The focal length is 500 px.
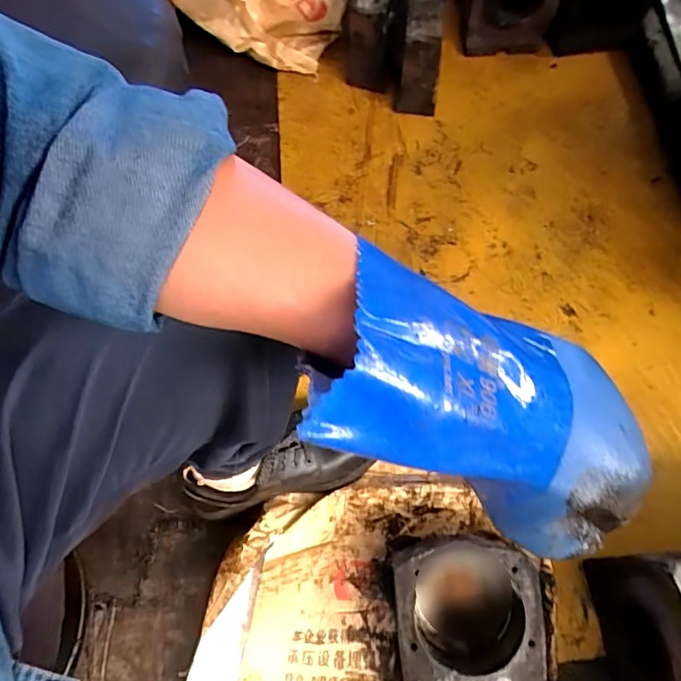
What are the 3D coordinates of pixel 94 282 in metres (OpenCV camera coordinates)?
(-0.103, -0.024, 0.209)

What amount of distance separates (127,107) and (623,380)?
0.697 m

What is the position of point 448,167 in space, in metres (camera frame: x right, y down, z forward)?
(0.179, -0.287, 0.818)

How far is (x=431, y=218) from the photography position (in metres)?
0.797

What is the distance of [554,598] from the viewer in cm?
56.1

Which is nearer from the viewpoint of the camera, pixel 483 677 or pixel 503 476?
pixel 503 476

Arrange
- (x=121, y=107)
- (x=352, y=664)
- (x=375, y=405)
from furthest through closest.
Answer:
(x=352, y=664)
(x=121, y=107)
(x=375, y=405)

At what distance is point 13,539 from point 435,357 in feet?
1.008

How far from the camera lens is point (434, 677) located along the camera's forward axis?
0.529m

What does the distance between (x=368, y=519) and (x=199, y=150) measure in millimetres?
537

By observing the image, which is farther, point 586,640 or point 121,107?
point 586,640

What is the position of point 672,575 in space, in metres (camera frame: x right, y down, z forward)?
(0.313, 0.222, 0.472)

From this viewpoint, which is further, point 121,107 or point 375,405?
point 121,107

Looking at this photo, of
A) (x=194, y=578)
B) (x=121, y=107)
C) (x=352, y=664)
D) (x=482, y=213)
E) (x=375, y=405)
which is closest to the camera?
(x=375, y=405)

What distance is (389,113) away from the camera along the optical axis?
860 mm

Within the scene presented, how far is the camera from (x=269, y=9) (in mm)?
853

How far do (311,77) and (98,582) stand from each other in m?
0.878

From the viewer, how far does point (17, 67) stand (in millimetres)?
196

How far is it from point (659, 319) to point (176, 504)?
71.7cm

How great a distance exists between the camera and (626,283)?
72.8 centimetres

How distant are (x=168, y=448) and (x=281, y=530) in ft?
1.131

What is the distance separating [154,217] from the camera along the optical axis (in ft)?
0.644

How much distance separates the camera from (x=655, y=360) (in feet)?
2.272
